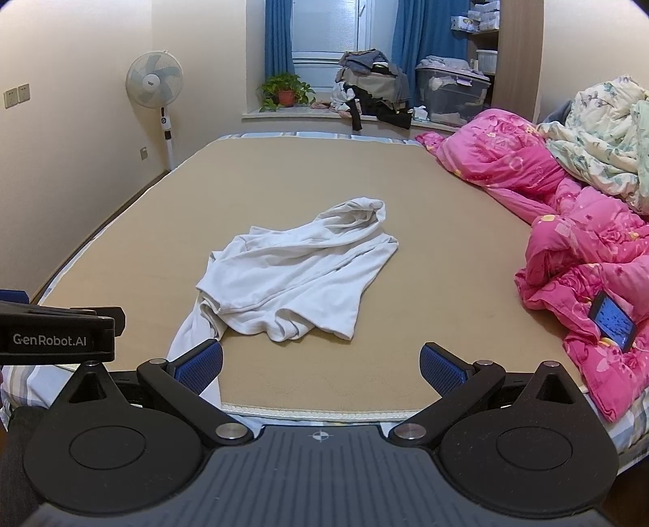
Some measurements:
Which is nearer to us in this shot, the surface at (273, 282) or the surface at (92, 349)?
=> surface at (92, 349)
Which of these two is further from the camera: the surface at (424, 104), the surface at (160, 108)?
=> surface at (424, 104)
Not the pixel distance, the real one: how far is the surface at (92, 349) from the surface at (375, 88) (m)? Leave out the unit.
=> 2.49
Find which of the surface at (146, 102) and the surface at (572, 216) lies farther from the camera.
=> surface at (146, 102)
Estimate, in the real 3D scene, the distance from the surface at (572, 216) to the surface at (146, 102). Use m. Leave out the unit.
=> 2.48
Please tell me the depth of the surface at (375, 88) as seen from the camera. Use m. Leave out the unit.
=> 2.07
